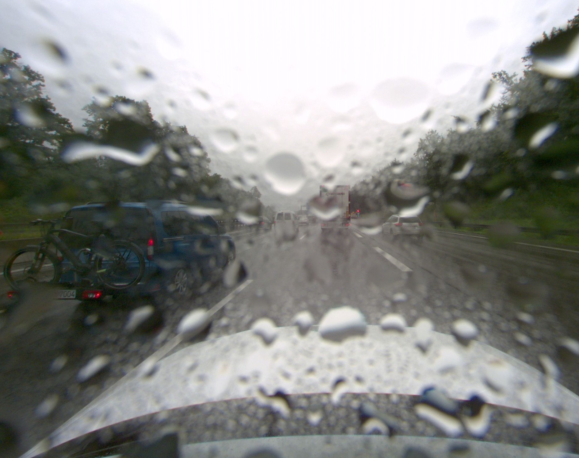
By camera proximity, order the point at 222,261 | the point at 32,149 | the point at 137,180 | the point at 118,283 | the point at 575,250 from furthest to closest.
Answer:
the point at 137,180 > the point at 32,149 > the point at 575,250 > the point at 222,261 > the point at 118,283

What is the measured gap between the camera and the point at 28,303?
14.1ft

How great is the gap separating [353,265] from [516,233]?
11.8 m

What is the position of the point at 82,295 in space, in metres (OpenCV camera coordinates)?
(-2.62, 0.83, 4.33)

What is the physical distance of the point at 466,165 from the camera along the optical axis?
1373 inches

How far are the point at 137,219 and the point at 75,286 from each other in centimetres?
108

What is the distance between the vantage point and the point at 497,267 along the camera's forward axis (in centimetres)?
755

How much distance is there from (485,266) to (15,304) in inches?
363

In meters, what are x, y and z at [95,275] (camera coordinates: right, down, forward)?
(-2.59, 0.61, 4.55)

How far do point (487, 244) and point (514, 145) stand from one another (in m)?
17.3

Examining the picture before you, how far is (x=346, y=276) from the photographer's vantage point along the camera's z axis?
2441 centimetres

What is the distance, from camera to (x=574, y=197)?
60.9 feet

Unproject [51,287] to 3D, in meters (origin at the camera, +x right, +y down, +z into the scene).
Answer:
(-2.98, 0.72, 4.34)

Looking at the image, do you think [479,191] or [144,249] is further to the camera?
[479,191]

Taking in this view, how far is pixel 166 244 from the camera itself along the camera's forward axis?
5390 millimetres

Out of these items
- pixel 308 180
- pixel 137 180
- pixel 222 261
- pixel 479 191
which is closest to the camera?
pixel 222 261

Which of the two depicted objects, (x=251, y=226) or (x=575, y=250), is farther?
(x=251, y=226)

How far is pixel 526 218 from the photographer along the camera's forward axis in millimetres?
19594

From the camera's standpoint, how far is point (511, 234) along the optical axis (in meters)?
17.0

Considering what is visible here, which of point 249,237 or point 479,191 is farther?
point 479,191

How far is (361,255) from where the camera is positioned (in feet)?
79.8

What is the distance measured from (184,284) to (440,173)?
38.7m

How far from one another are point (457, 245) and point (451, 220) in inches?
831
